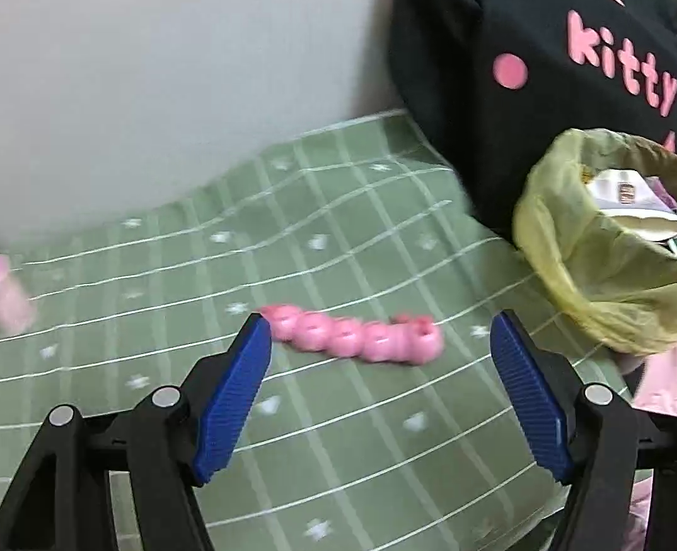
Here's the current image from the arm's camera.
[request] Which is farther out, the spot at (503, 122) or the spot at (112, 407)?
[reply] The spot at (503, 122)
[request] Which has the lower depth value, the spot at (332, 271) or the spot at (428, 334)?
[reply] The spot at (428, 334)
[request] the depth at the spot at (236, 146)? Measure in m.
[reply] Approx. 0.391 m
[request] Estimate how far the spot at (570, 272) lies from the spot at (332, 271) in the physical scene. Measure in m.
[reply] Approx. 0.213 m
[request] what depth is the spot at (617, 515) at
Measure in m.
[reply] Approx. 0.042 m
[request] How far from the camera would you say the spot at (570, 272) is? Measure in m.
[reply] Approx. 0.273 m
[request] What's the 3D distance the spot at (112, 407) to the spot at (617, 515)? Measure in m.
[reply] Approx. 0.317 m
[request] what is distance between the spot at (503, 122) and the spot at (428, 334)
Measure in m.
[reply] Approx. 0.228 m
